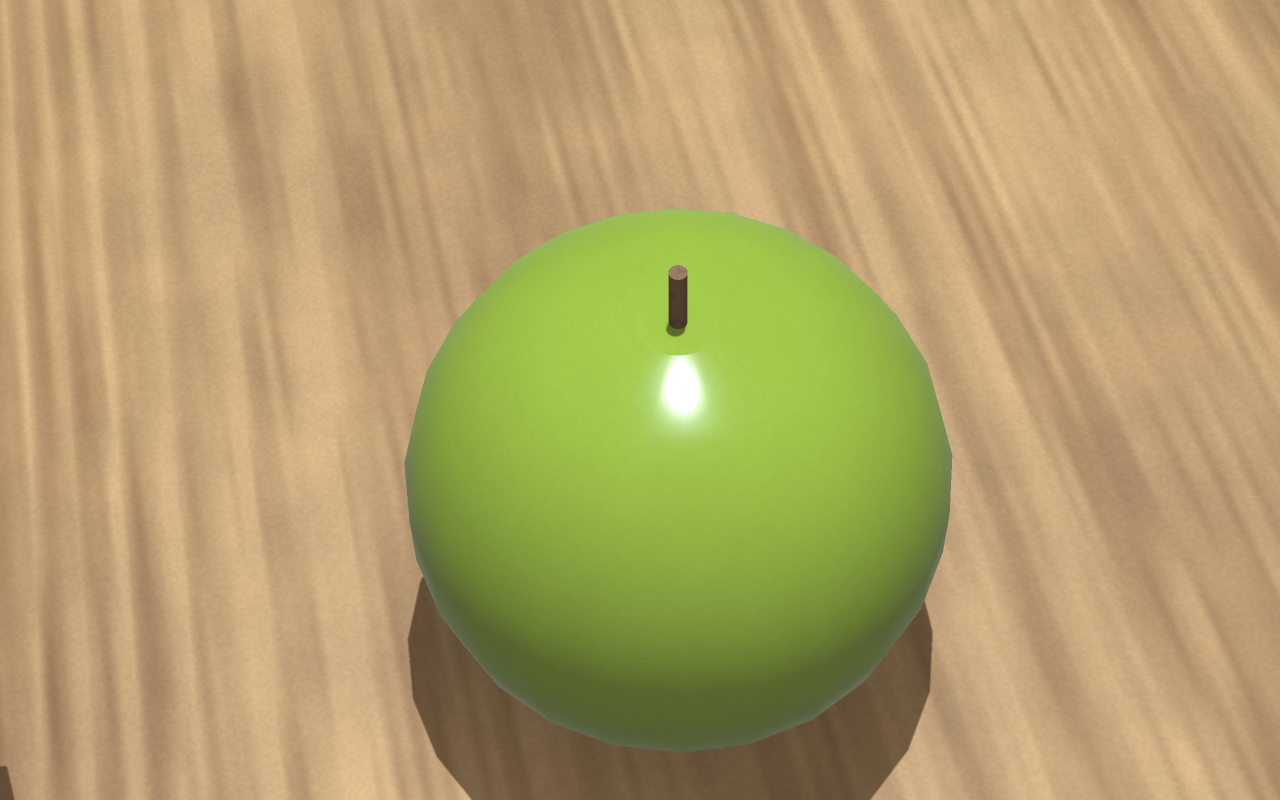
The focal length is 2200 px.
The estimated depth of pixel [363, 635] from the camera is 350 mm.
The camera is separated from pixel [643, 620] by 287 mm.
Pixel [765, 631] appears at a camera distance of 289 mm.
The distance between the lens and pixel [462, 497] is 296 mm.
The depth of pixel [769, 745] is 337 mm.
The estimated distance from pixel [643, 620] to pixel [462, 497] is 30 mm.
